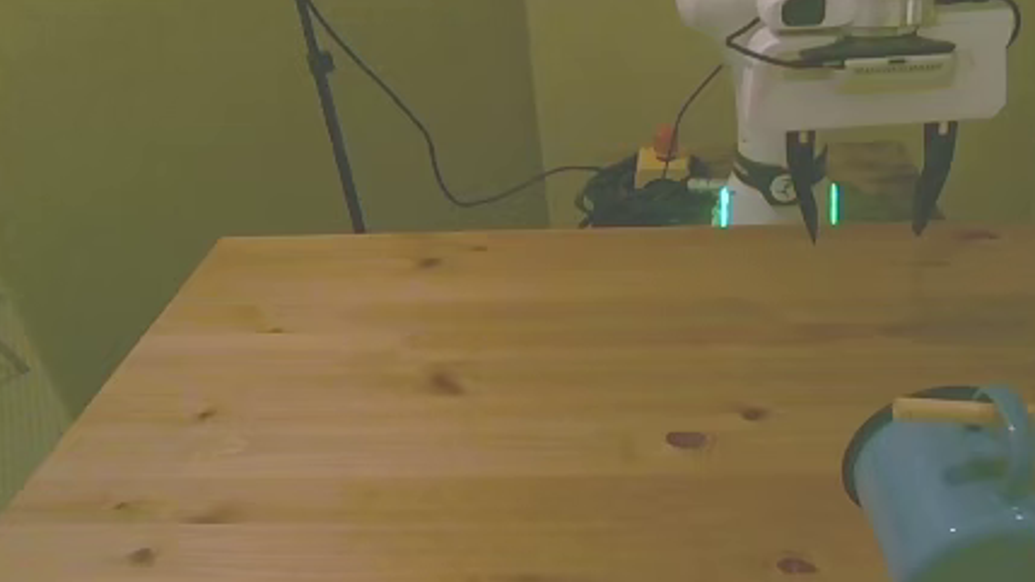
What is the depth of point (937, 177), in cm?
74.5
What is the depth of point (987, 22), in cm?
68.4
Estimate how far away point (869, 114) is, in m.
0.714
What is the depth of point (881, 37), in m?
0.676
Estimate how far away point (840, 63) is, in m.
0.700
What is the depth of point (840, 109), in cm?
71.3
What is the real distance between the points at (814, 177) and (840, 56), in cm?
9.6
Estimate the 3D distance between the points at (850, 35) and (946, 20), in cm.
7.0
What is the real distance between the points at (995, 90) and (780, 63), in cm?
16.3
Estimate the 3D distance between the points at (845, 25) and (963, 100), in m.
0.116
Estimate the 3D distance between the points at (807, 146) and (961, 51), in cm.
13.0
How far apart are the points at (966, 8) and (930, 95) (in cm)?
6.6
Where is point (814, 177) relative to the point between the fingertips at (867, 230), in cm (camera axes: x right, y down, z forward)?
-5.0, -4.0, -3.2
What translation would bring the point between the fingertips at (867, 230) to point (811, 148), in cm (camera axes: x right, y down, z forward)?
-5.3, -6.1, -4.3
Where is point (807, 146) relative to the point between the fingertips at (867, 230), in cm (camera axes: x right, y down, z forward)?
-5.7, -6.2, -4.4
